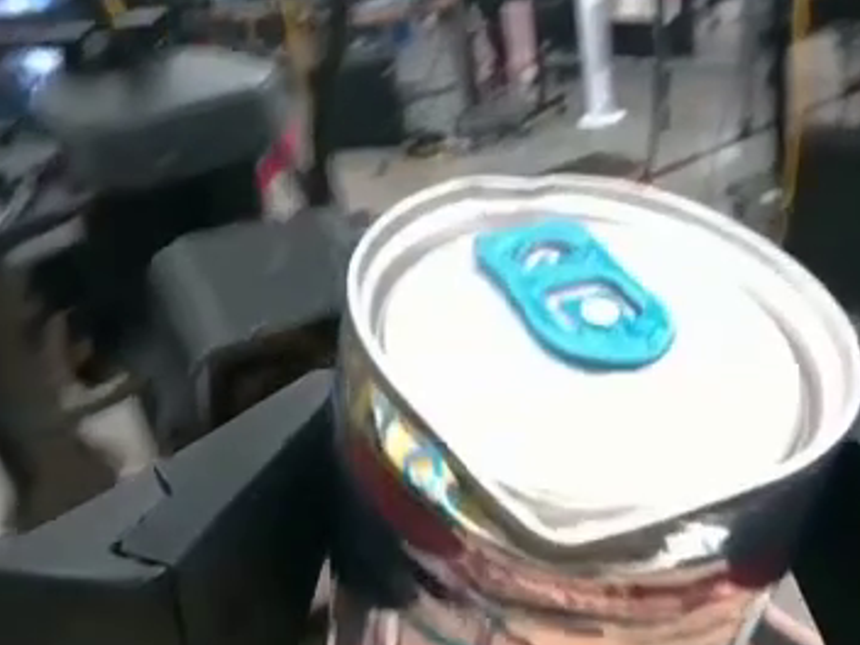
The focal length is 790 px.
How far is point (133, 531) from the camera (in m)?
0.062
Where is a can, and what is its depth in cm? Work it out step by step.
Location: (602, 367)
Endpoints: (338, 436), (844, 436)
Span in pixels = 844 - 338 = 506 px
Real span ~ 5.0 cm
Depth = focal length * real span / span in pixels = 790 * 5.0 / 506 = 7.8 cm
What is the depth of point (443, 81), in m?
4.993
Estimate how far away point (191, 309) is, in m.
0.168
